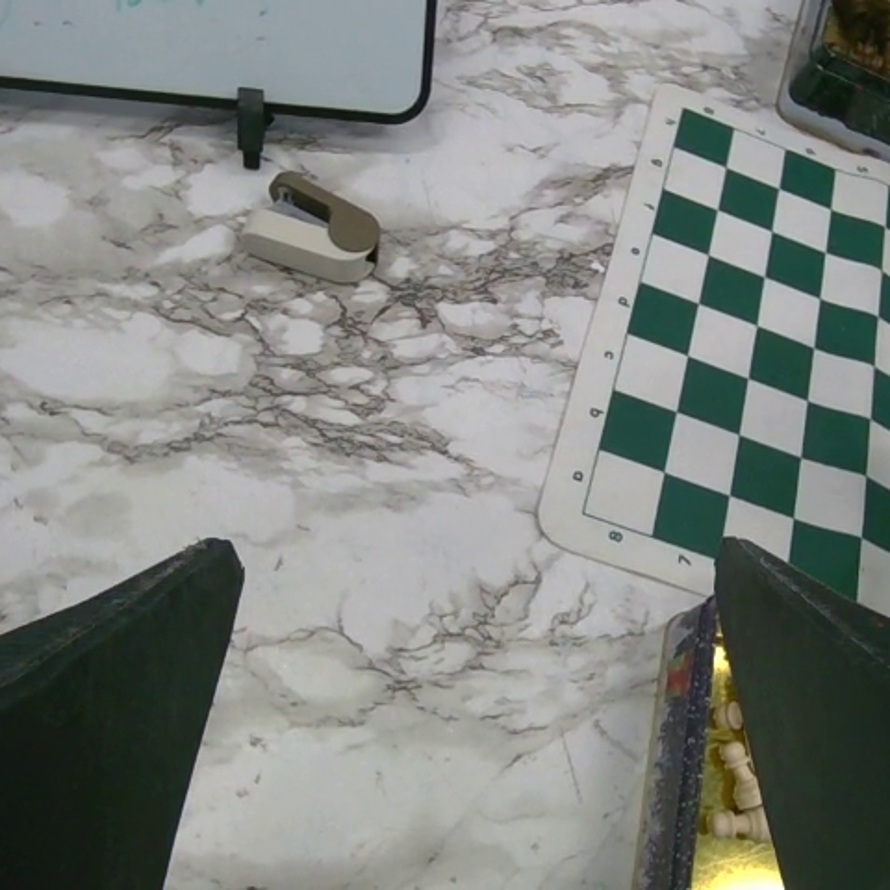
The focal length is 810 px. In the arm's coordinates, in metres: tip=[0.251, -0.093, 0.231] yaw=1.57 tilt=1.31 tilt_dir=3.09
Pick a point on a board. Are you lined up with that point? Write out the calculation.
Board: pixel (329, 54)
Going straight down, the gripper lands at: (389, 710)
Gap right in the picture ≈ -0.055 m
Gap up in the picture ≈ 0.317 m
Picture right, in the arm's axes = (cos(yaw), sin(yaw)) = (cos(1.57), sin(1.57)) = (0.001, 1.000)
Picture up, in the arm's axes = (-sin(yaw), cos(yaw)) = (-1.000, 0.001)
Move = gap right × picture right + gap up × picture up = -0.055 × (0.001, 1.000) + 0.317 × (-1.000, 0.001) = (-0.317, -0.055) m
Goal = tip + move = (0.251, -0.093) + (-0.317, -0.055) = (-0.066, -0.148) m
Length of the move = √((-0.317)² + (-0.055)²) = 0.322 m
Lined up (within 0.02 m)? 0.322 ≥ 0.02, so no
